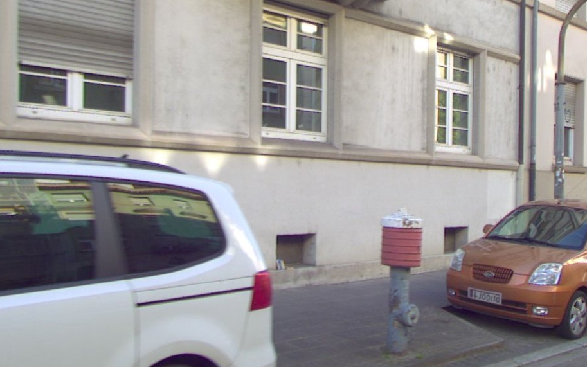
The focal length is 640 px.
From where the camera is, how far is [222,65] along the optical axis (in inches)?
327

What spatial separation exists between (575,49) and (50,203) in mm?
13408

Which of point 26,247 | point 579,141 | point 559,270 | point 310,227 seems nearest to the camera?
point 26,247

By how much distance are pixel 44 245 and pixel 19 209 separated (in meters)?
0.20

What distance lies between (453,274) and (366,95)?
3.46 m

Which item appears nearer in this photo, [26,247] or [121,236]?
[26,247]

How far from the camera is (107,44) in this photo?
24.3ft

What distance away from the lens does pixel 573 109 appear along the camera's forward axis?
14.9 m

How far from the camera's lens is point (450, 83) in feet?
38.7

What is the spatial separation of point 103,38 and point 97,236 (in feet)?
15.6

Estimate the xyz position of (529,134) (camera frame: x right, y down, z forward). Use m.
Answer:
(4.92, -0.99, 13.30)

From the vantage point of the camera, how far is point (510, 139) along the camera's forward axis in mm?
12846

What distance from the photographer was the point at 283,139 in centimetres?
900

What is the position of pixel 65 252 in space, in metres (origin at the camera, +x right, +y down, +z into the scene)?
(-1.09, 0.32, 3.05)

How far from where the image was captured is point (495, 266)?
7.32 metres

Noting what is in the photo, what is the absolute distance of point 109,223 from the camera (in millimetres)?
3240

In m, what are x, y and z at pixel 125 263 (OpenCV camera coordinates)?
(-0.86, 0.39, 3.26)

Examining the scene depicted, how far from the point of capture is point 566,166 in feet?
44.1

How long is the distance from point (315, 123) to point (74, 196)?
7070 mm

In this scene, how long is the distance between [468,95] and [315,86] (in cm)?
390

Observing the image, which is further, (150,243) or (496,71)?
(496,71)

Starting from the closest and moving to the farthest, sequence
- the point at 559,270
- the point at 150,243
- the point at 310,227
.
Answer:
the point at 150,243
the point at 559,270
the point at 310,227

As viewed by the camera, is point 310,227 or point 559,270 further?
point 310,227
